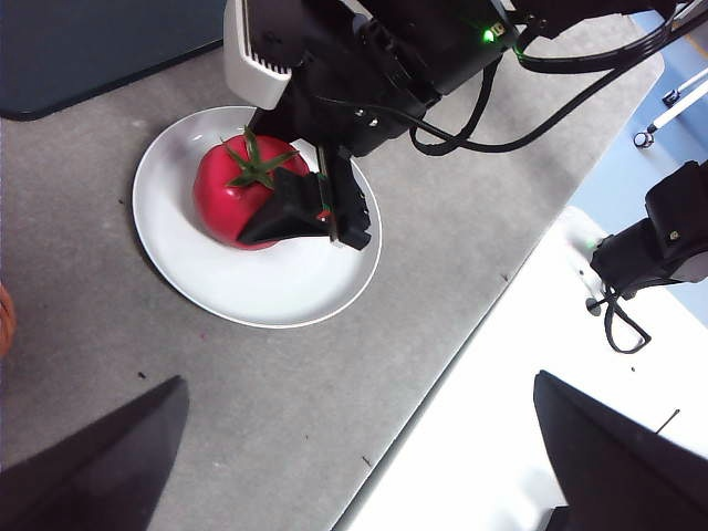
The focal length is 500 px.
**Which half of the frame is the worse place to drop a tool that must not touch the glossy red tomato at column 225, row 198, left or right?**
left

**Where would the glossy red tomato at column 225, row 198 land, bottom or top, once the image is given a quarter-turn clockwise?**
top

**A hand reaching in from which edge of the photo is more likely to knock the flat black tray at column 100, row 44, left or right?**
left

